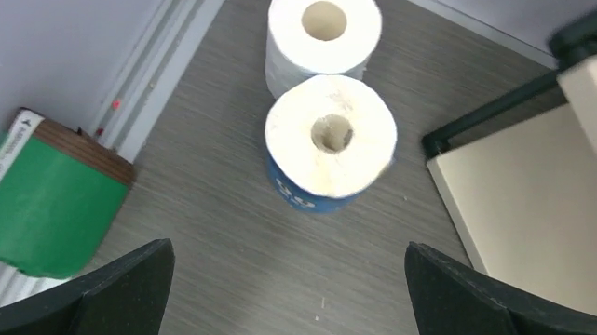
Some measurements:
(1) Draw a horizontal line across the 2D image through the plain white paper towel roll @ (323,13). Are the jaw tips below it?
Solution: Yes
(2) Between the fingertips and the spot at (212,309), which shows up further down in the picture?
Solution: The spot at (212,309)
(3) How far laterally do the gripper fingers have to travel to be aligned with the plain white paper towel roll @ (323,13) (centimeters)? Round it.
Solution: Right: 3 centimeters
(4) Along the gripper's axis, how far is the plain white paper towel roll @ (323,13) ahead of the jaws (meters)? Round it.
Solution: 0.29 meters
